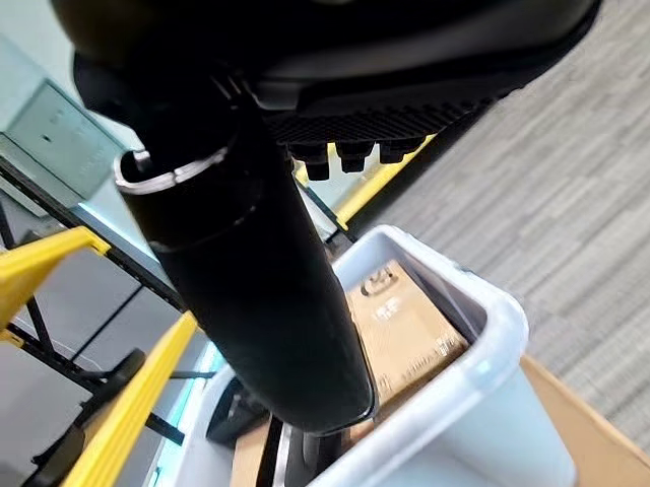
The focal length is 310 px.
**what depth is point (x=139, y=419) at
No need to be exact.**
24 in

**what depth is point (x=131, y=122) at
No need to be exact.**
2 in

**what depth is point (x=634, y=363) at
No need to be exact.**
22 in

**what depth is point (x=429, y=314) at
No need to be exact.**
16 in

**what depth is point (x=555, y=218) at
No need to be exact.**
36 in

